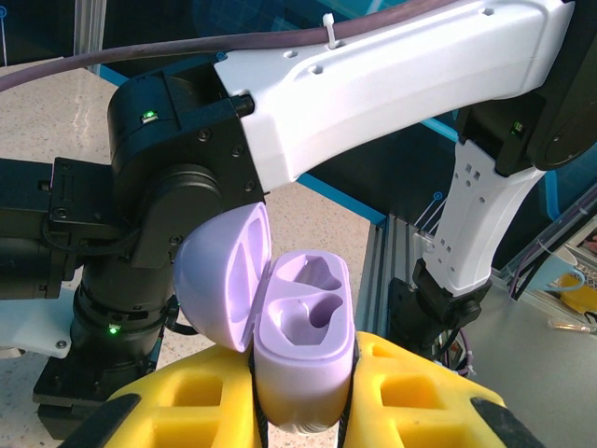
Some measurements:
[request] how far away is point (241, 242) from the camera in this shot
No need to be exact. Say it as you would aloud.
[reply] eight centimetres
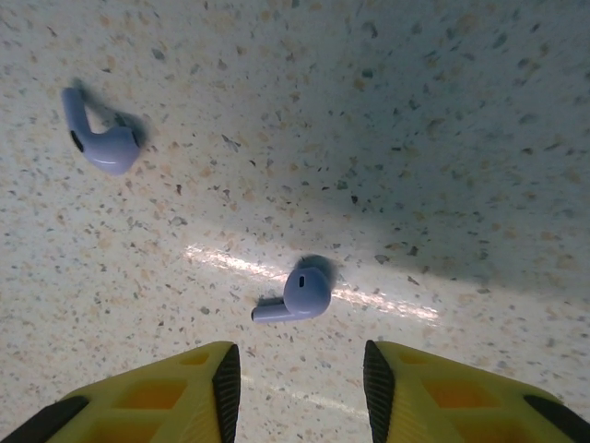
[request] how far away is point (109, 183) from the camera in this shot
No need to be exact. Say it as you would aloud.
[reply] thirteen centimetres
